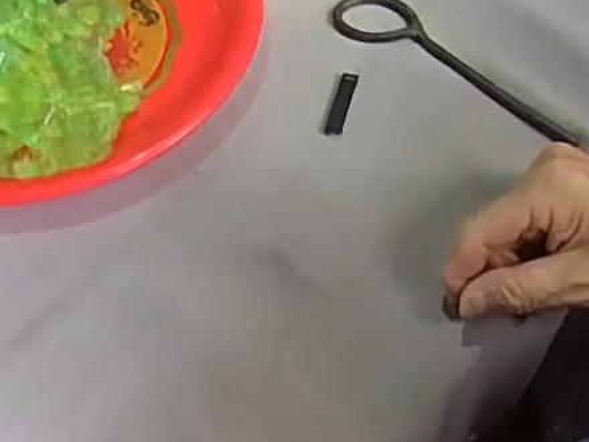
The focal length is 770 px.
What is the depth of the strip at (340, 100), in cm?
45.6
